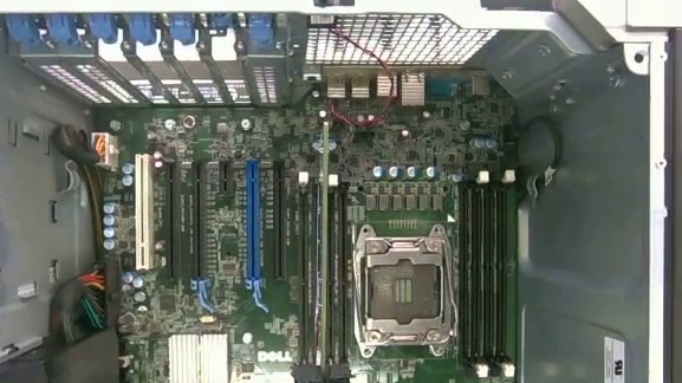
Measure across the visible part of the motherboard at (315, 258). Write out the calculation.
Real span ≈ 30.6 cm
Endpoints: (121, 264), (515, 252)
Span in the image = √((515 − 121)² + (264 − 252)²) = 394 px
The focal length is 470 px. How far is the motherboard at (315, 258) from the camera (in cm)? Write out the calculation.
Depth = focal length × real span ÷ span in the image = 470 × 30.6 ÷ 394 = 36.5 cm
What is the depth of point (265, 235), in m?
0.360
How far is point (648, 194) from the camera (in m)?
0.219
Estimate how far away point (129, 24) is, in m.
0.234
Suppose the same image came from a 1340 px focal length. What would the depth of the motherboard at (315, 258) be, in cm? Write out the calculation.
Depth = focal length × real span ÷ span in the image = 1340 × 30.6 ÷ 394 = 104.1 cm
